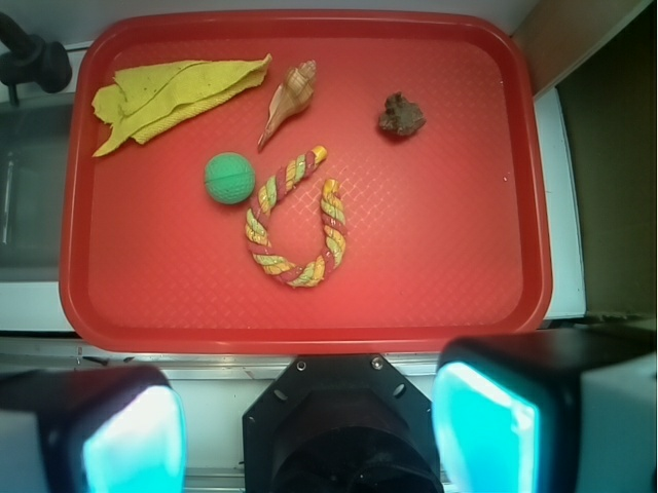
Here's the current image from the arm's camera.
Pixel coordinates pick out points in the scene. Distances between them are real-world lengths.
> Between the spot at pixel (176,300) and the spot at pixel (352,137), what's the distance? No need to be exact. Spell it out.
twenty-one centimetres
> What depth does the camera see the spot at pixel (64,289) at? No need to be exact. Spell it out.
twenty-seven centimetres
> Give me the range from the camera to the shell. No need to be exact. Spell it out. It may not be in the frame, in which case answer can't see it.
twenty-eight centimetres
